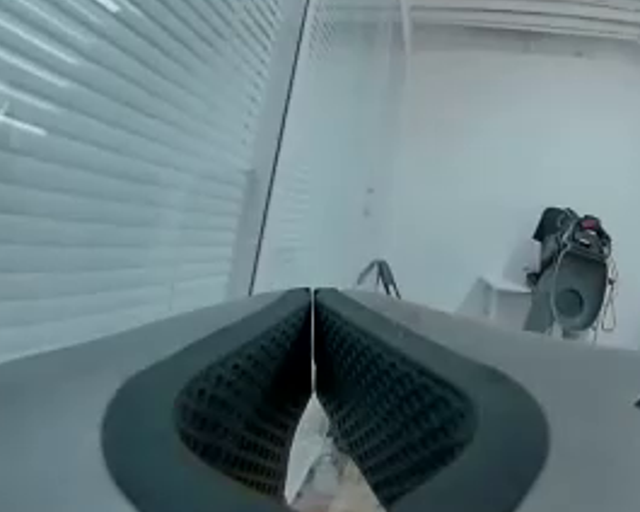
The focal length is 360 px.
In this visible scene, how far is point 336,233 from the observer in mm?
1163

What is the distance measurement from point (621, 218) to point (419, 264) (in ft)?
5.325

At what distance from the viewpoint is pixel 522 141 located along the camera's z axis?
8.207 ft

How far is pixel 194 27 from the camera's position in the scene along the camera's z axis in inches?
13.41

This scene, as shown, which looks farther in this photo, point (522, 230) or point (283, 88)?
point (522, 230)

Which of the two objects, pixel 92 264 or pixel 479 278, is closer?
pixel 92 264

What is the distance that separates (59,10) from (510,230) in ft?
9.345

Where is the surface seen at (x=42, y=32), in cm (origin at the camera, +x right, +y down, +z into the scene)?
(-20.9, -14.6, 19.2)

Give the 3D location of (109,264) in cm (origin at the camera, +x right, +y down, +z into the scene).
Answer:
(-20.3, 1.9, 34.1)

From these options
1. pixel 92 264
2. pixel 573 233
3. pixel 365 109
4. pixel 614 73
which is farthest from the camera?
pixel 614 73

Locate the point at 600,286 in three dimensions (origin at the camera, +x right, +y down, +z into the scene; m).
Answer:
(1.449, 0.257, 1.749)

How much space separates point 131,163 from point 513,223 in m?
2.742

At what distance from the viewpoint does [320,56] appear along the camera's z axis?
0.711m

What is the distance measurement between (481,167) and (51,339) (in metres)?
2.771

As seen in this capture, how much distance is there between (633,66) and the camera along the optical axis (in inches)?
89.13

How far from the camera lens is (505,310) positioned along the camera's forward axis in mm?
2445

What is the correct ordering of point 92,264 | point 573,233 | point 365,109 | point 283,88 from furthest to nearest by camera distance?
point 573,233 > point 365,109 > point 283,88 > point 92,264

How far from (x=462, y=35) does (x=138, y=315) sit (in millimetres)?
3130

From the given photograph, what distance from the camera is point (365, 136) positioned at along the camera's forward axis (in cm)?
133.3

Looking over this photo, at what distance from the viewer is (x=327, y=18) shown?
70.2cm

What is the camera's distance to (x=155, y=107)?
1.088 ft

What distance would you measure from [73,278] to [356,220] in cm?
119.2

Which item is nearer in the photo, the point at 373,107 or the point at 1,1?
the point at 1,1
